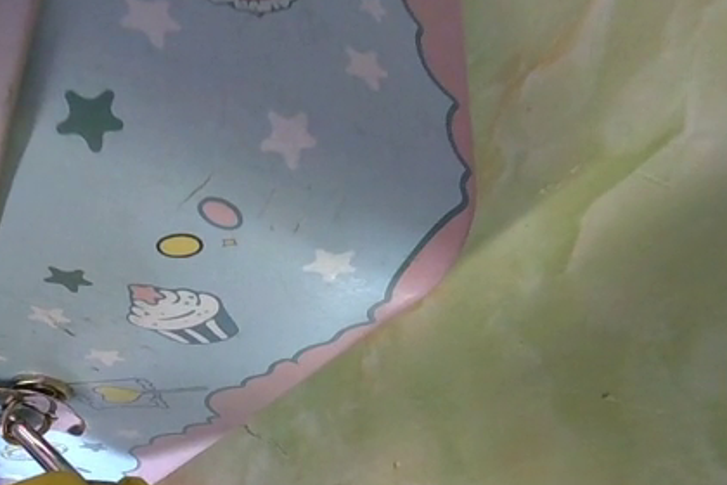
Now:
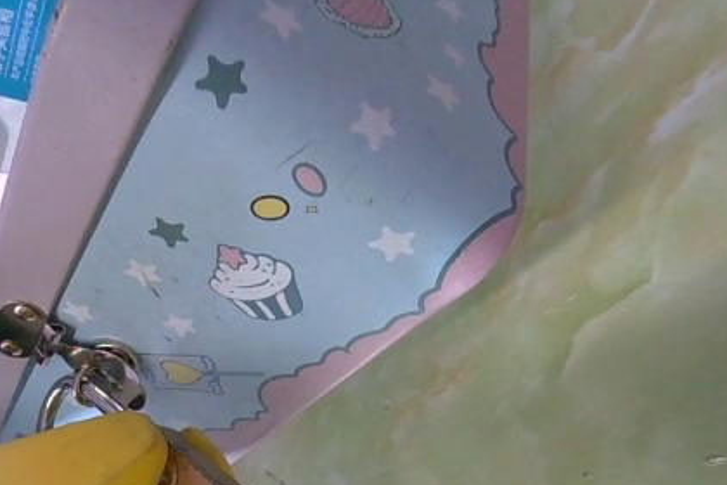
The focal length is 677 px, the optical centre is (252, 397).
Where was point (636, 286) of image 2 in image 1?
[663, 141]
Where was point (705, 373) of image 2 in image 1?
out of view
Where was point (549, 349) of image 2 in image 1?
[549, 238]
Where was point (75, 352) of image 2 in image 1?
moved
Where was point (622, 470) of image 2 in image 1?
[654, 386]
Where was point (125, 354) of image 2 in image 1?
moved
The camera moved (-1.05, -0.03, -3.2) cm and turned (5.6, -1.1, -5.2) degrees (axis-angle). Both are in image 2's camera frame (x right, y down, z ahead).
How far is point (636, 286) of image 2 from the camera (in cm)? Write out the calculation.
In image 1: (663, 141)
Lens distortion: small
With the camera's turn undone = (663, 141) rotated by (-5.6, 1.1, 5.2) degrees = (687, 249)
Disparity in x = 687 - 636 = 51 px
Pixels from centre = 687 - 252 = 435 px
Depth = (focal length × move right - pixels from centre × move ahead) / disparity = (677 × (-1.05) - 435 × (-3.2)) / 51 = (-710.85 - (-1392)) / 51 = 681.15 / 51 = 13.4 cm
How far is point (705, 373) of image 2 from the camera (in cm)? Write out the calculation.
In image 1: out of view, so can't triangulate
Depth ≈ 12.0 cm
